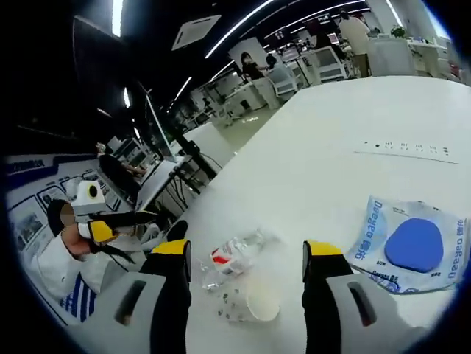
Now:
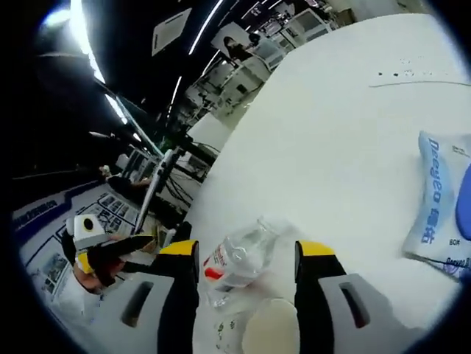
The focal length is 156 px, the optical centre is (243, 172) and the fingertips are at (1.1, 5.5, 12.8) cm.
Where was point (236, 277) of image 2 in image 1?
[237, 264]
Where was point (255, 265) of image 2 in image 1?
[250, 259]
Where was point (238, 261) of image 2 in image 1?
[242, 253]
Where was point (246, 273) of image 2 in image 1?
[244, 262]
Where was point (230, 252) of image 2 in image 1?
[237, 246]
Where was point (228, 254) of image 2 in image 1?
[235, 247]
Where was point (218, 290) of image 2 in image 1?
[222, 272]
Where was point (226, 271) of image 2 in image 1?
[231, 258]
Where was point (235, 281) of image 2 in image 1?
[236, 267]
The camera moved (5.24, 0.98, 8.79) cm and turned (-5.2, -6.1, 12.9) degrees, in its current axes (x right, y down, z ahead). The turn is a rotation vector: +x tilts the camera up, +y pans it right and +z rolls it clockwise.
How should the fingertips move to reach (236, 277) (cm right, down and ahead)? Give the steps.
Same point in image 1: (237, 264)
Lens distortion: too large to triangulate
Estimated depth ≈ 13.9 cm
Right of the camera ≈ -0.7 cm
Down from the camera ≈ 11.2 cm
Offset = (right, down, depth) − fingertips = (-0.7, 11.2, 13.9) − (1.1, 5.5, 12.8) = (-1.8, 5.7, 1.1) cm
Between the fingers? no
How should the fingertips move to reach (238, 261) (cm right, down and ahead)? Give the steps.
Same point in image 1: (242, 253)
Lens distortion: too large to triangulate
Estimated depth ≈ 14.3 cm
Right of the camera ≈ -0.5 cm
Down from the camera ≈ 9.2 cm
Offset = (right, down, depth) − fingertips = (-0.5, 9.2, 14.3) − (1.1, 5.5, 12.8) = (-1.6, 3.7, 1.5) cm
Between the fingers? no
